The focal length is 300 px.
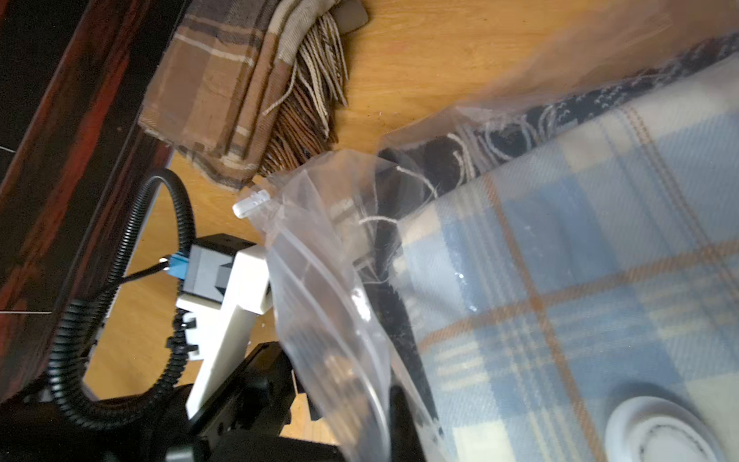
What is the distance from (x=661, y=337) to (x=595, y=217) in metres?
0.067

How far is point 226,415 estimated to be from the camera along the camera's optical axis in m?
0.155

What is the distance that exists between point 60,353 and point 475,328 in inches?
8.56

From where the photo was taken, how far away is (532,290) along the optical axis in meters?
0.186

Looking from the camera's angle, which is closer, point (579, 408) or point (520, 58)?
point (579, 408)

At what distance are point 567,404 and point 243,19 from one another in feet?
1.544

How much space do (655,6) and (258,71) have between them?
16.37 inches

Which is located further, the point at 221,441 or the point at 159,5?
the point at 159,5

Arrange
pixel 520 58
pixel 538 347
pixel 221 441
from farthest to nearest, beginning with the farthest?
pixel 520 58 → pixel 538 347 → pixel 221 441

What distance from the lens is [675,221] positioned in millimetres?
163

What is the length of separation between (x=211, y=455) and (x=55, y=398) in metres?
0.073

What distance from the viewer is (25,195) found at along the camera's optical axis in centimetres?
46.3

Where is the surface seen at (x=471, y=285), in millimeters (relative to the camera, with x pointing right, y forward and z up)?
(69, 199, -34)

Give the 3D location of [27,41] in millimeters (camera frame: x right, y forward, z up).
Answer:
(-479, 431, 247)

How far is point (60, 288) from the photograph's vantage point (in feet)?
1.712

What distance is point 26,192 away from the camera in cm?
46.2

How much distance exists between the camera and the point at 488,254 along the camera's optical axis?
7.87 inches

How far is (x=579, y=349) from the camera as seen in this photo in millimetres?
168

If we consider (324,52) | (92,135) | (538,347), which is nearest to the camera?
(538,347)

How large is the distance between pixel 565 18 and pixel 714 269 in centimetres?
29.2

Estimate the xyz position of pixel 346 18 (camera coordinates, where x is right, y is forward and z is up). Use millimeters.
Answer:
(-30, 405, 265)

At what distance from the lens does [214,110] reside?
1.198ft

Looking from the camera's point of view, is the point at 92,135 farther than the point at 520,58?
Yes
